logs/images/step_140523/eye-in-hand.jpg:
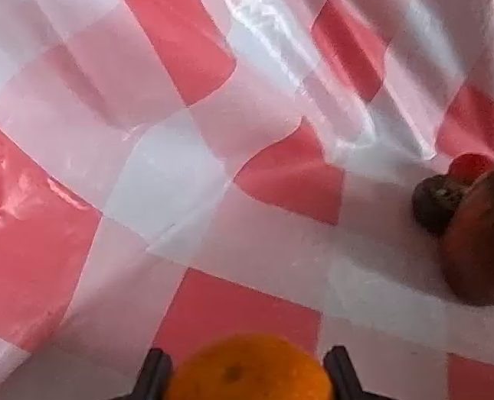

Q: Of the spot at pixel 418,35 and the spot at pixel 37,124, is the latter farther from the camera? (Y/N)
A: N
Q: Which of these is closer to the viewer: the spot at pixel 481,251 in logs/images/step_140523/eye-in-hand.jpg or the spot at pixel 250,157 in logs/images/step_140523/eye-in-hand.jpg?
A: the spot at pixel 481,251 in logs/images/step_140523/eye-in-hand.jpg
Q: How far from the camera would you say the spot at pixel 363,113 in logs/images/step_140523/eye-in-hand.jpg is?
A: roughly 28.6 centimeters
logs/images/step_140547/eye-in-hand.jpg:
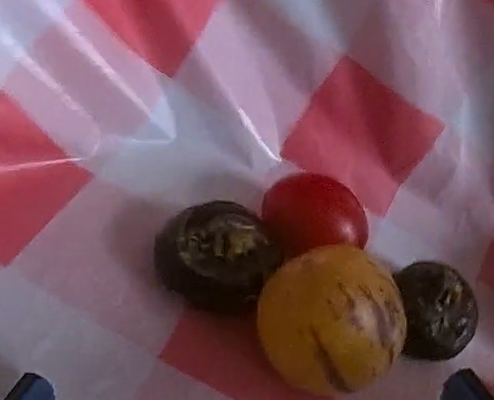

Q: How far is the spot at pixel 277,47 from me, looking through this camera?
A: roughly 19.6 centimeters
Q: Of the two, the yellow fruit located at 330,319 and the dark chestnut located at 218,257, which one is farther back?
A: the dark chestnut
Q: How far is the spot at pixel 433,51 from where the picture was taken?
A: roughly 17.7 centimeters
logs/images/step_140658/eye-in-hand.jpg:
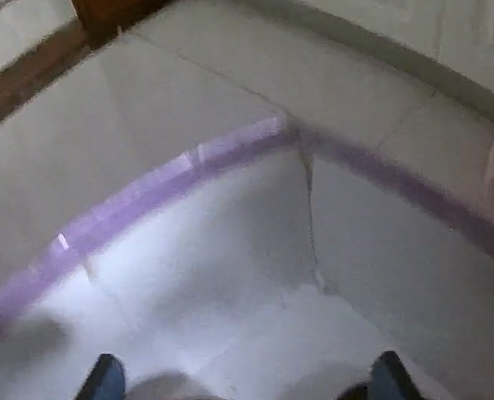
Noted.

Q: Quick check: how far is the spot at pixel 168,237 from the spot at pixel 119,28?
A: roughly 128.2 centimeters
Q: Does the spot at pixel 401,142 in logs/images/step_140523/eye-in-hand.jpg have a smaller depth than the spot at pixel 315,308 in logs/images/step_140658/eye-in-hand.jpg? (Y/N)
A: N
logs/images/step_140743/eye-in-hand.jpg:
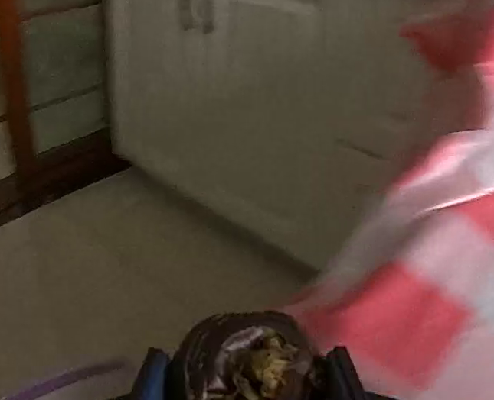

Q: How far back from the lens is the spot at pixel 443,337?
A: roughly 16.0 centimeters
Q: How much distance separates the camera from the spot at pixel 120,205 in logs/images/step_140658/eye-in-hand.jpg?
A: roughly 13.8 centimeters
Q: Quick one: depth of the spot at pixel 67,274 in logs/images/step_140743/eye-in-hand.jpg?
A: roughly 113.3 centimeters
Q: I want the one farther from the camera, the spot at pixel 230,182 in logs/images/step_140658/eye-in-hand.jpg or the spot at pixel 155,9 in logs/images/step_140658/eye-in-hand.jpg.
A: the spot at pixel 155,9 in logs/images/step_140658/eye-in-hand.jpg
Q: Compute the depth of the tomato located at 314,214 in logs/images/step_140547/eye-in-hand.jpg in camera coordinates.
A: roughly 15.8 centimeters
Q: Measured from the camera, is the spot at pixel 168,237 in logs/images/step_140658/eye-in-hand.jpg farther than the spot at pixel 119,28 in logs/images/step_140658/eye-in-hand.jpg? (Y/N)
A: N
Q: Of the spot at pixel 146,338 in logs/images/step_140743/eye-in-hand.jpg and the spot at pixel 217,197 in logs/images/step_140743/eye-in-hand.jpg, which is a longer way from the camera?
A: the spot at pixel 217,197 in logs/images/step_140743/eye-in-hand.jpg
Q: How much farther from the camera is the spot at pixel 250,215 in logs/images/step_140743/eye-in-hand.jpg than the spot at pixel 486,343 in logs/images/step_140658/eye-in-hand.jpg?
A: 99.0 centimeters
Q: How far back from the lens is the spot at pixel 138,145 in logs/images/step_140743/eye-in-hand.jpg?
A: roughly 136.8 centimeters
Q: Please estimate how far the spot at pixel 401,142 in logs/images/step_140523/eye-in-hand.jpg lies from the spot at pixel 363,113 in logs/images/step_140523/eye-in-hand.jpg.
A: roughly 3.4 centimeters
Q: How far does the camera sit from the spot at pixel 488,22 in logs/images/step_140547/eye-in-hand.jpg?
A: roughly 16.2 centimeters
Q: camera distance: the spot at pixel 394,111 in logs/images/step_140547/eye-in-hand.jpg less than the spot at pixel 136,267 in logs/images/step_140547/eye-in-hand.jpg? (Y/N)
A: N
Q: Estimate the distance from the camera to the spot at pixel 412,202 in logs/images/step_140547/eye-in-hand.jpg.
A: roughly 21.3 centimeters
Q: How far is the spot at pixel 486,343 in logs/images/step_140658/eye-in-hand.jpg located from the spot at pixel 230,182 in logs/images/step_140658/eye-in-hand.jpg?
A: roughly 10.5 centimeters
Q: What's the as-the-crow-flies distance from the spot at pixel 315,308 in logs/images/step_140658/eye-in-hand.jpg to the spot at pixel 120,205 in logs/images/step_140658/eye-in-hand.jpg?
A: roughly 12.4 centimeters
